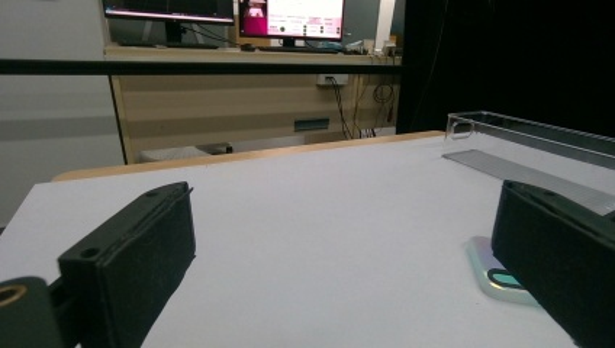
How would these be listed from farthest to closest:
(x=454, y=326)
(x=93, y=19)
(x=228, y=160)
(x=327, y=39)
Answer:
(x=327, y=39) > (x=93, y=19) > (x=228, y=160) > (x=454, y=326)

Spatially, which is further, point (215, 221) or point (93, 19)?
point (93, 19)

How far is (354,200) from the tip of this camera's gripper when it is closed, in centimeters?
26.7

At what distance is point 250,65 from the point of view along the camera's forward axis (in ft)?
3.742

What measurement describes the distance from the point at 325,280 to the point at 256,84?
138.6 centimetres

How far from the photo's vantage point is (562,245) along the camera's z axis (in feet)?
0.239

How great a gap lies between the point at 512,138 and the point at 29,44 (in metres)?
1.445

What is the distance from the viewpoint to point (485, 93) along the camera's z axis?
1.420 meters

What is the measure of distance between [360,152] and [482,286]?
0.331 meters

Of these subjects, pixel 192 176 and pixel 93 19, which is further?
pixel 93 19

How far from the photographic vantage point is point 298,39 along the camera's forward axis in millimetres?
1930

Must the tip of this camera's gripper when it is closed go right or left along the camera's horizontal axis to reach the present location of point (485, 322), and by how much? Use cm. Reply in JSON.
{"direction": "right", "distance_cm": 11.1}

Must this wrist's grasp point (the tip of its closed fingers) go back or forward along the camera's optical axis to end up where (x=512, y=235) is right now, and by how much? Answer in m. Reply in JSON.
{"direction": "back", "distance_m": 0.025}

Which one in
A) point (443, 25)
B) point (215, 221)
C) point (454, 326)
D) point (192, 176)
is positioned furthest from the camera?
point (443, 25)

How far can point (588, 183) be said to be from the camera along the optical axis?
374 mm

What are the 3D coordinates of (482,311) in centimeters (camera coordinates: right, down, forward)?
(12.4, 9.7, 22.2)

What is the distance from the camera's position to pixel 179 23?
1.691 metres

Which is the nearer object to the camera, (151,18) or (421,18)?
(421,18)

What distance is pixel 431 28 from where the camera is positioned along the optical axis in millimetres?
1407

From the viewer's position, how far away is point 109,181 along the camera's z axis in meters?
0.395

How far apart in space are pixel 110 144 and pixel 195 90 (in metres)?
0.415

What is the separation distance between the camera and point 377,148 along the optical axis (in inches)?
22.66

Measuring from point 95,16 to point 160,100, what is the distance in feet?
1.194

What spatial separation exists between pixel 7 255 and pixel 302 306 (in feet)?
0.809

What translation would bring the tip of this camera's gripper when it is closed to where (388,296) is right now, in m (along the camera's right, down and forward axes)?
(0.049, 0.083, 0.119)

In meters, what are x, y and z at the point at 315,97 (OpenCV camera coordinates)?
(0.039, -0.403, 1.669)

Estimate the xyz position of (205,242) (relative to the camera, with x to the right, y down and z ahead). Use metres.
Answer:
(-0.094, 0.063, 0.286)
